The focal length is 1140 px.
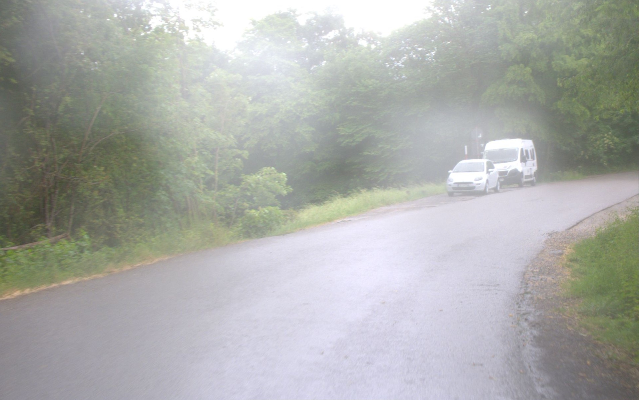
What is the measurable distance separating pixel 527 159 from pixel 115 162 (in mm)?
32393

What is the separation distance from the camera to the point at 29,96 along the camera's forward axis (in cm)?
2604

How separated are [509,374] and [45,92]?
1829cm

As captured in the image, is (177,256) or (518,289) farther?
(177,256)

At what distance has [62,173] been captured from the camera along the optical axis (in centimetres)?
2516

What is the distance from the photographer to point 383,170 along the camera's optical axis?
77.7m

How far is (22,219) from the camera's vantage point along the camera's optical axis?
27.6 meters

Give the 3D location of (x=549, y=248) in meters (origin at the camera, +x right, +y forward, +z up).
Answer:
(4.29, 21.05, -0.97)

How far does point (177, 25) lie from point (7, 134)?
6.20 metres

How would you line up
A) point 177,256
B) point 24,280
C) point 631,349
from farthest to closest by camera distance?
point 177,256 > point 24,280 > point 631,349

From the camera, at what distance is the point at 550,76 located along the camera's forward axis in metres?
76.4

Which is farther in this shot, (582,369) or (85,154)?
(85,154)

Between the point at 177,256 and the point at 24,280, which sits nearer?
the point at 24,280

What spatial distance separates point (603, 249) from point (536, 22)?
6001 cm

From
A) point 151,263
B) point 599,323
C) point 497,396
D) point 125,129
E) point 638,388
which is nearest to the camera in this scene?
point 497,396

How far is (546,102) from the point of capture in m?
73.2

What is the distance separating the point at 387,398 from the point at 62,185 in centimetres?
1860

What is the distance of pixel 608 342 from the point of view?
437 inches

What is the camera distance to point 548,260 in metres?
19.0

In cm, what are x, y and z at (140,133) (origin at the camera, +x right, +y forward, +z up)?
(-449, 2898, 157)

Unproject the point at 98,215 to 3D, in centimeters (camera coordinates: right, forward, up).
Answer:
(-512, 2670, -45)

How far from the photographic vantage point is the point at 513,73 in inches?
2958

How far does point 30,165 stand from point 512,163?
3475cm
